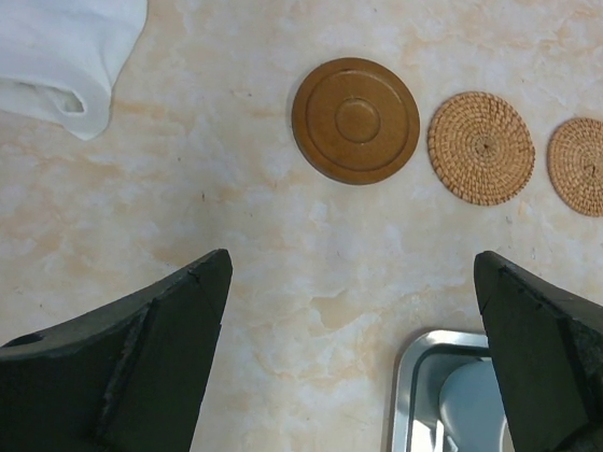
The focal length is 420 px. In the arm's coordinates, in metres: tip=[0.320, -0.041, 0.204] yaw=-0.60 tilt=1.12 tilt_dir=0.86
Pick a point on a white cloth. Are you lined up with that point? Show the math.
White cloth: pixel (65, 25)
Where the gripper would land if lowered vertically: (300, 287)
Gap right in the picture ≈ -0.177 m
Gap up in the picture ≈ 0.178 m
Picture right, in the arm's axes = (cos(yaw), sin(yaw)) = (cos(-0.60), sin(-0.60)) = (0.825, -0.565)
Picture up, in the arm's axes = (-sin(yaw), cos(yaw)) = (0.565, 0.825)
Move = gap right × picture right + gap up × picture up = -0.177 × (0.825, -0.565) + 0.178 × (0.565, 0.825) = (-0.045, 0.247) m
Target = tip + move = (0.320, -0.041) + (-0.045, 0.247) = (0.275, 0.206) m
Length of the move = √((-0.045)² + 0.247²) = 0.251 m
Lined up (within 0.02 m)? 0.251 ≥ 0.02, so no
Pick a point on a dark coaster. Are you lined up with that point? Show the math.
Dark coaster: pixel (355, 119)
Where the gripper would land if lowered vertically: (300, 287)
Gap right in the picture ≈ 0.041 m
Gap up in the picture ≈ 0.138 m
Picture right, in the arm's axes = (cos(yaw), sin(yaw)) = (cos(-0.60), sin(-0.60)) = (0.825, -0.565)
Picture up, in the arm's axes = (-sin(yaw), cos(yaw)) = (0.565, 0.825)
Move = gap right × picture right + gap up × picture up = 0.041 × (0.825, -0.565) + 0.138 × (0.565, 0.825) = (0.112, 0.091) m
Target = tip + move = (0.320, -0.041) + (0.112, 0.091) = (0.432, 0.050) m
Length of the move = √(0.112² + 0.091²) = 0.144 m
Lined up (within 0.02 m)? 0.144 ≥ 0.02, so no
